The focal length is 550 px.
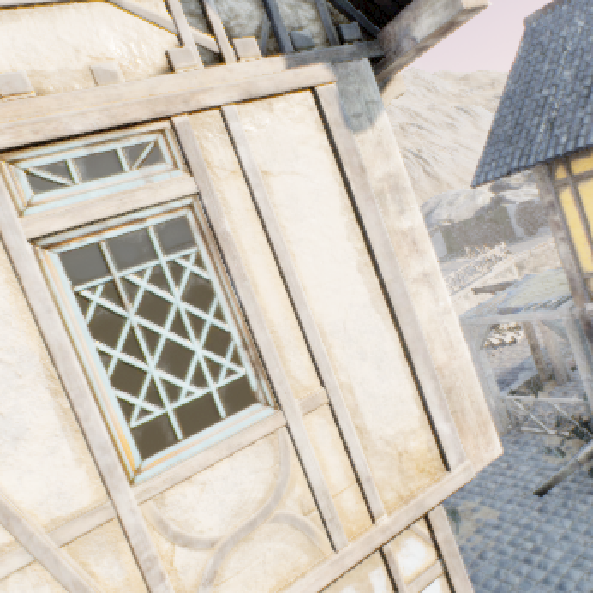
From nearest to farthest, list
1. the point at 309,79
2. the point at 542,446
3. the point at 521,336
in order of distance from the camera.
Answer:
the point at 309,79 < the point at 542,446 < the point at 521,336

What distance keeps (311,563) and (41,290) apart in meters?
2.16

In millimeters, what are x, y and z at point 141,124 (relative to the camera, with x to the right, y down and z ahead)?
(-844, -950, 3058)

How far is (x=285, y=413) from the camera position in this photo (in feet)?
10.7

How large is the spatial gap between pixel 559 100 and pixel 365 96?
24.7 feet

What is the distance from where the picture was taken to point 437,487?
367cm

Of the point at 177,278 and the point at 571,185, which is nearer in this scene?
the point at 177,278

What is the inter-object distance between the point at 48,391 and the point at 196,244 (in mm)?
1063

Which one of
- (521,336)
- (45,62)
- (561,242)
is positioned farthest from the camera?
(521,336)

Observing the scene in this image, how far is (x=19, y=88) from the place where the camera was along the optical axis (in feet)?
9.46

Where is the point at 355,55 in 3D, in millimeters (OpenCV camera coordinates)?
(417, -1677, 3758)

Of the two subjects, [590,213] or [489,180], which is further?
[489,180]

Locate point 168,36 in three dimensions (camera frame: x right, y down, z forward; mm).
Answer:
(-747, -1540, 3272)

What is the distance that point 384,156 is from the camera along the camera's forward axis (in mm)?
3739

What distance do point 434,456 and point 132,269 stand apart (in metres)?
2.33

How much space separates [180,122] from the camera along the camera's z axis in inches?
123

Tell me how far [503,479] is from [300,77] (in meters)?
10.2

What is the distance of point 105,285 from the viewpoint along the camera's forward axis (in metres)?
2.94

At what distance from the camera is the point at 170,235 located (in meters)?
3.09

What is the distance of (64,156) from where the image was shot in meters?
2.90

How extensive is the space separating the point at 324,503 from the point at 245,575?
23.1 inches

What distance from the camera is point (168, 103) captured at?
3089 mm

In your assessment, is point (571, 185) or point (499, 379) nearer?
point (571, 185)
